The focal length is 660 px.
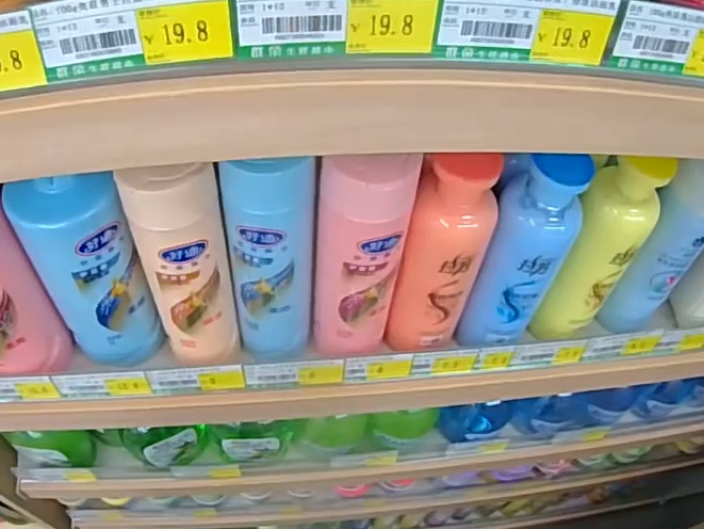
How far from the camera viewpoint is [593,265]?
0.478 metres

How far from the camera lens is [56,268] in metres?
0.407

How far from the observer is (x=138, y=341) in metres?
0.510

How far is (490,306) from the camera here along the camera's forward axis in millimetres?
499

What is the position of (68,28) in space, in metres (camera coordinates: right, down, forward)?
(-0.110, -0.095, 0.229)

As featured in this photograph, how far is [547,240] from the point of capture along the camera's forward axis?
0.438m

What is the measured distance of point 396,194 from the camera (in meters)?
0.379

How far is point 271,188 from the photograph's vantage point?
1.239 ft

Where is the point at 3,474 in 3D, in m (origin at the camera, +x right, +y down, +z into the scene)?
(-0.414, 0.243, 0.666)

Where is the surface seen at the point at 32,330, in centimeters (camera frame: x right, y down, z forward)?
(-24.7, 4.8, 46.0)

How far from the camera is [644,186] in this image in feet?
1.402

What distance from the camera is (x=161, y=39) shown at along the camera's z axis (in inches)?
9.50
